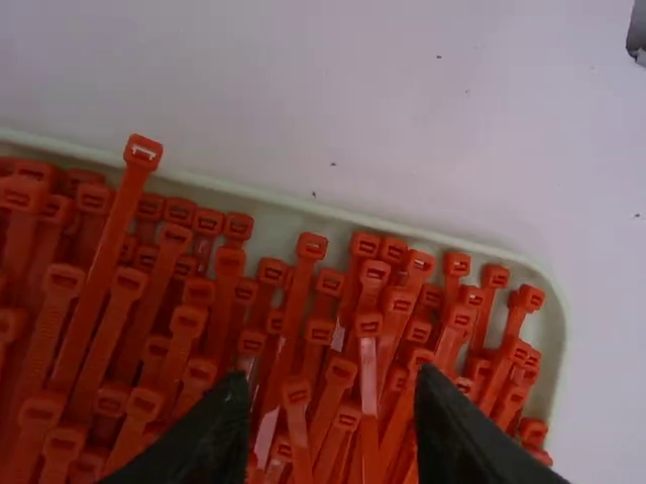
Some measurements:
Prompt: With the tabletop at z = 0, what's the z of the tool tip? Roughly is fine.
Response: 2 inches

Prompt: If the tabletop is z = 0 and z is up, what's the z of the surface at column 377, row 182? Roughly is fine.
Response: 0 inches

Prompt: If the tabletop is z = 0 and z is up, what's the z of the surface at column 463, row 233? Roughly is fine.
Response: 0 inches

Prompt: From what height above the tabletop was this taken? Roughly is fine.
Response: 6 inches

